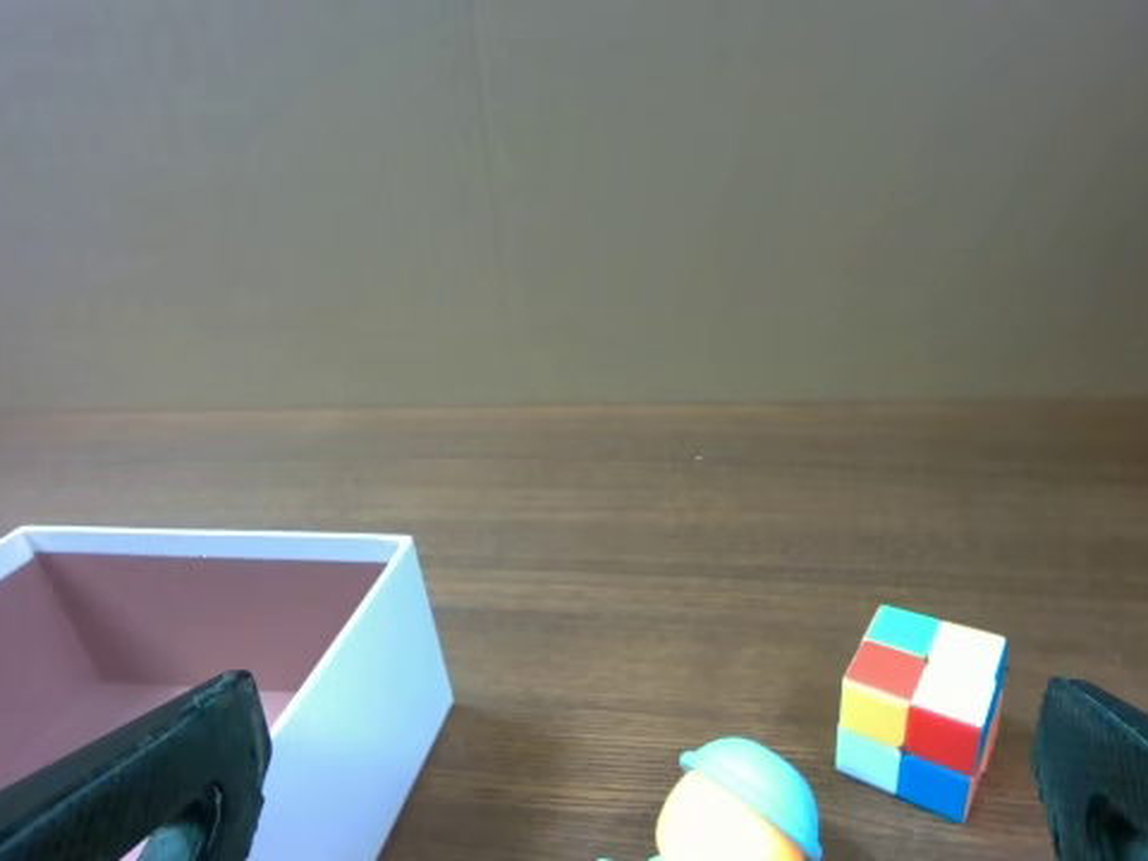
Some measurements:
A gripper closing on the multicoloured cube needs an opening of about 0.051 m.
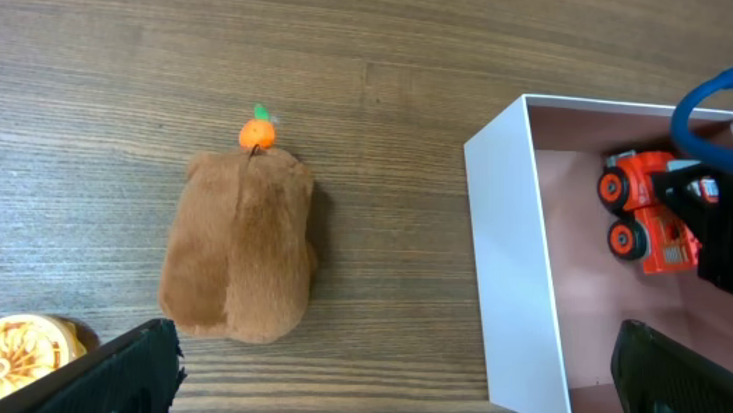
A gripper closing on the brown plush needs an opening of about 0.073 m.
